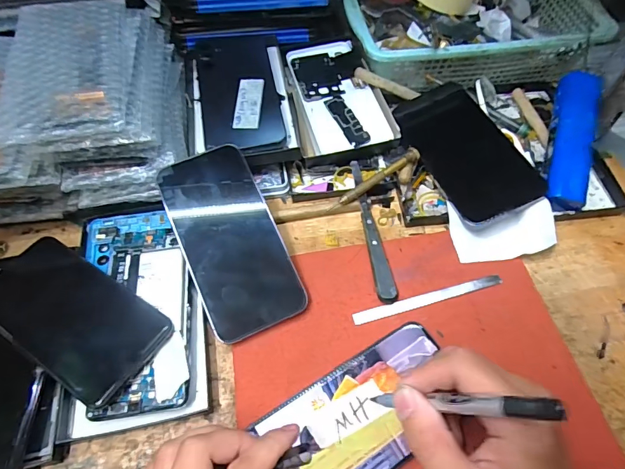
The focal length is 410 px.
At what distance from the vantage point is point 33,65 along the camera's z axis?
0.316 m

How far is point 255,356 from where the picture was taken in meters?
0.315

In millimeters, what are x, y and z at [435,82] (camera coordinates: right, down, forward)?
(132, -163, 437)

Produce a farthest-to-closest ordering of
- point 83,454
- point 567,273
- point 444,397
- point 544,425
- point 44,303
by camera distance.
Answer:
point 567,273 > point 44,303 > point 83,454 > point 444,397 > point 544,425

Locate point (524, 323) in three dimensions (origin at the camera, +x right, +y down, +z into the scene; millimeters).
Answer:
(167, 70, 321)

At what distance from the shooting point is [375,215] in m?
0.387

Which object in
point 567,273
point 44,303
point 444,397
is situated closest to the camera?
point 444,397

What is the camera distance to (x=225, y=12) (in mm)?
429

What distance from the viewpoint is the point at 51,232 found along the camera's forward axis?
38.3 cm

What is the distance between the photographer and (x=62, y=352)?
0.958 ft

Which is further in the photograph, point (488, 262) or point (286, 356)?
point (488, 262)

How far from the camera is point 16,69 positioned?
316mm

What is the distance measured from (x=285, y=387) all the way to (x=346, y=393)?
0.046 meters

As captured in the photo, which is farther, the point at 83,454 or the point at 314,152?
the point at 314,152

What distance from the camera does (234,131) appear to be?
1.258 feet

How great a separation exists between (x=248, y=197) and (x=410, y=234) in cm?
15.2

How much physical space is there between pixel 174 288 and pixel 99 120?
0.138m

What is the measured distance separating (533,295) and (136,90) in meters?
0.366

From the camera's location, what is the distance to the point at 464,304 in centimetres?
33.4

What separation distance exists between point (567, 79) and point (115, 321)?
1.467ft

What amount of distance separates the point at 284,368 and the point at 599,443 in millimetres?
224

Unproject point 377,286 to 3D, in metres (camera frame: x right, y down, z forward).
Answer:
(0.053, 0.043, 0.333)

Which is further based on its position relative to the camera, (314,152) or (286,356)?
(314,152)
